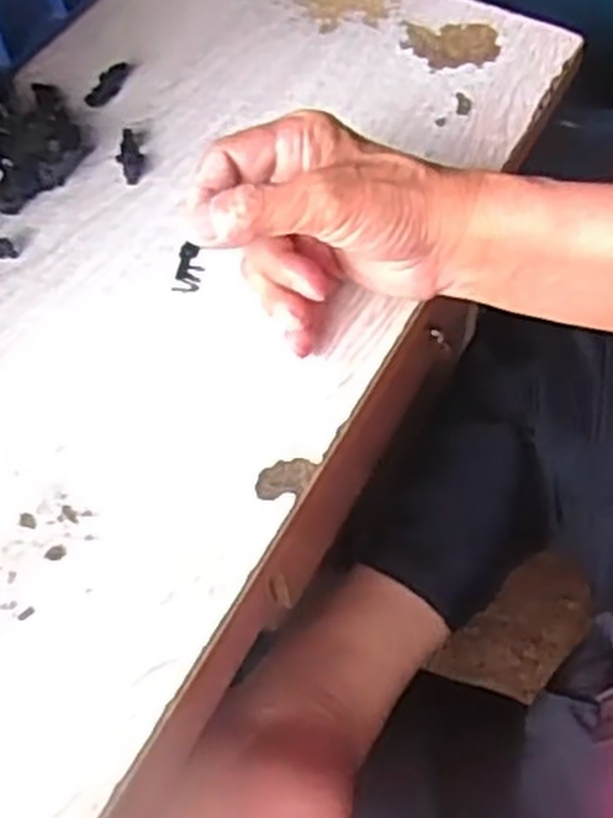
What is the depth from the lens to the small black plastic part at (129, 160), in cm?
51.5
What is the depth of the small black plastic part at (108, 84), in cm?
54.3
